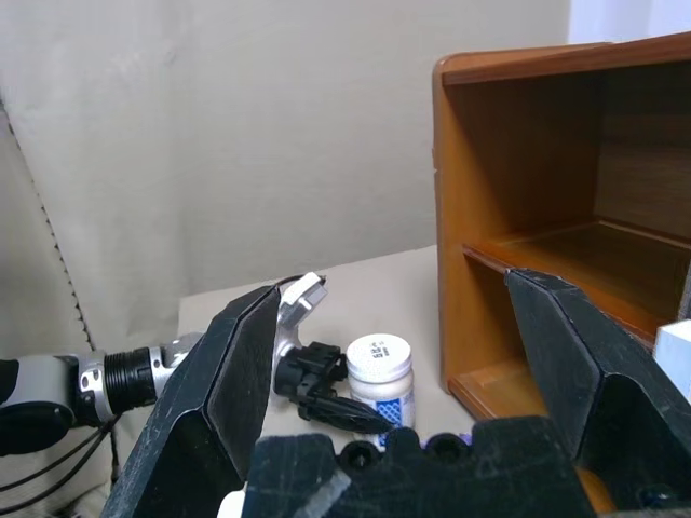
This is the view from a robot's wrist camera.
estimated depth of the spot at pixel (103,337) = 77.2 cm
the spot at pixel (89,394) camera distance = 33.6 cm
the spot at pixel (674,335) distance from lens = 20.1 cm
